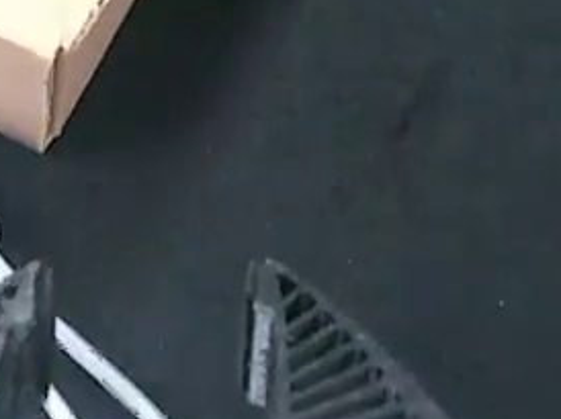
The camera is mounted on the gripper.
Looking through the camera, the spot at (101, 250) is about 197 mm away.
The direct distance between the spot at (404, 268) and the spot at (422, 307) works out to 9 mm.
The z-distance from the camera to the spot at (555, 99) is 232 mm.
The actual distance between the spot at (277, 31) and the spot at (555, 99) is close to 69 mm.
